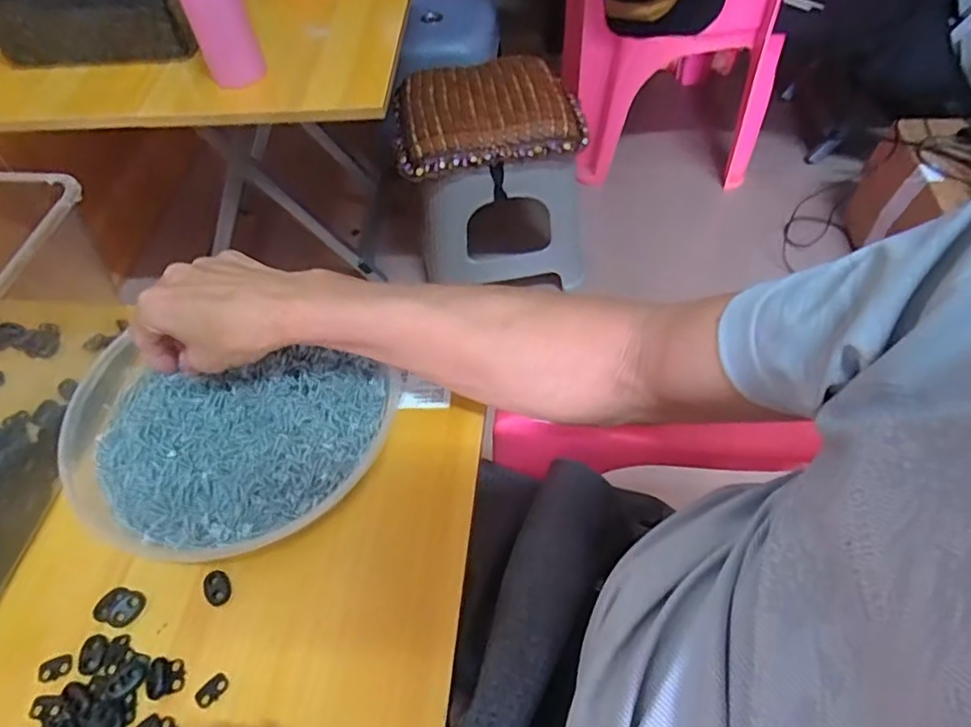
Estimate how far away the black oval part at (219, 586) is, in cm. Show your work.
Edge pixels: (217, 569), (217, 607)
Real size ~ 2.3 cm
Apparent size = 607 - 569 = 38 px
Focal length ~ 610 px
Depth = focal length * real size / apparent size = 610 * 2.3 / 38 = 36.9 cm
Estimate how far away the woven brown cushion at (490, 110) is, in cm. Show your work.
Edge pixels: (394, 132), (577, 101)
Real size ~ 30.8 cm
Apparent size = sqrt((577 - 394)**2 + (132 - 101)**2) = 186 px
Depth = focal length * real size / apparent size = 610 * 30.8 / 186 = 101.0 cm
